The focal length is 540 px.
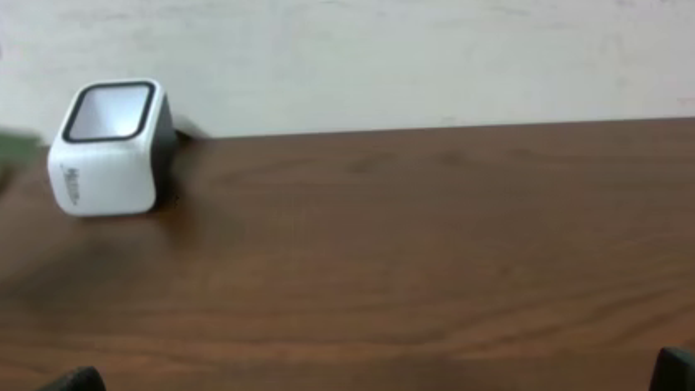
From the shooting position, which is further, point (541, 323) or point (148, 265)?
point (148, 265)

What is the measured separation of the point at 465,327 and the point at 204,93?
0.40 m

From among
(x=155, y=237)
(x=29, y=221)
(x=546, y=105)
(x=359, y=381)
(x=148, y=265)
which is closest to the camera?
(x=359, y=381)

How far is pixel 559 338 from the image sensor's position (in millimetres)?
319

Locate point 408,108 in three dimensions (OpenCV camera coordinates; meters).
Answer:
(0.068, -0.096, 0.598)

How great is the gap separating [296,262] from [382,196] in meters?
0.12

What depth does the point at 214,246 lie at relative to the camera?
1.418 ft

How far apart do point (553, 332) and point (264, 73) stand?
39.8 cm

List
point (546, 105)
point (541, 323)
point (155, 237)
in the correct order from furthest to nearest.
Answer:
point (546, 105), point (155, 237), point (541, 323)

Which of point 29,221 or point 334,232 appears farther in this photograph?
point 29,221

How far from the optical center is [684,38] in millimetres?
553

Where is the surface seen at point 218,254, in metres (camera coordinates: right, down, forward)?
(-0.100, 0.046, 0.420)

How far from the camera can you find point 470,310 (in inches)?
13.64

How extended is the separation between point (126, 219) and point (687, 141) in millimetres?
555

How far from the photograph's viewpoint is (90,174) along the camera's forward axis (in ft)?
1.51

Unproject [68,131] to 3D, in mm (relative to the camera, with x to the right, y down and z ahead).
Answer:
(-242, -55, 477)

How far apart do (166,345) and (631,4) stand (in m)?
0.53

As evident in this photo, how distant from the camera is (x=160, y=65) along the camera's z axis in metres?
0.58

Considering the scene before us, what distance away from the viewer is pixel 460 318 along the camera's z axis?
1.118 ft

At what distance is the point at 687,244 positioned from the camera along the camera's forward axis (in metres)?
0.39

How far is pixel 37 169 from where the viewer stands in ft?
1.89

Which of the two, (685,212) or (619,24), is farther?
(619,24)

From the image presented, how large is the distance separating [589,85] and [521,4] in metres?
0.12
